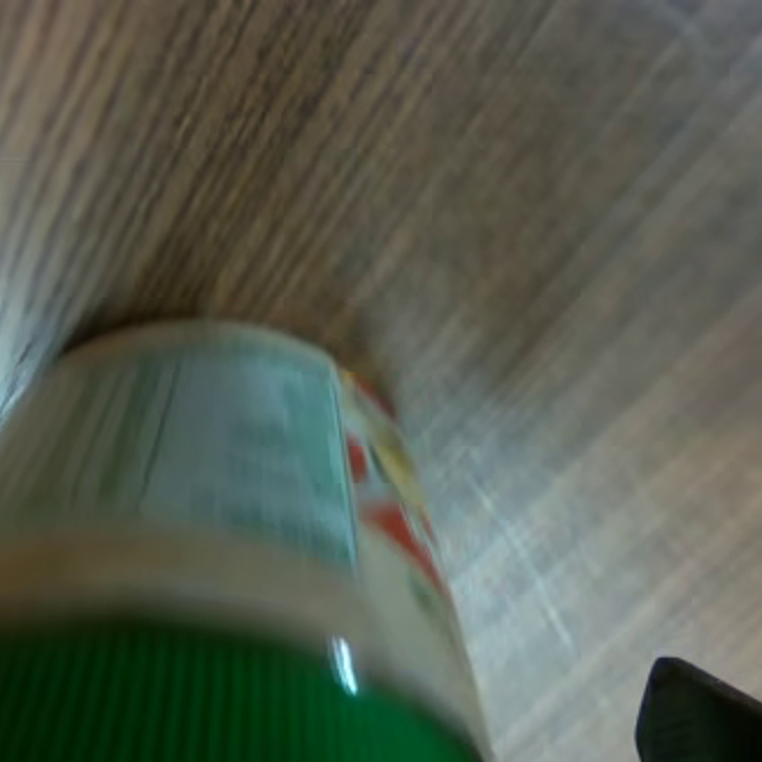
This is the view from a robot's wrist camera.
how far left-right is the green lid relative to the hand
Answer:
left 0.5 in
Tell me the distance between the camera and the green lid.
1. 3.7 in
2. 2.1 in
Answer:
2
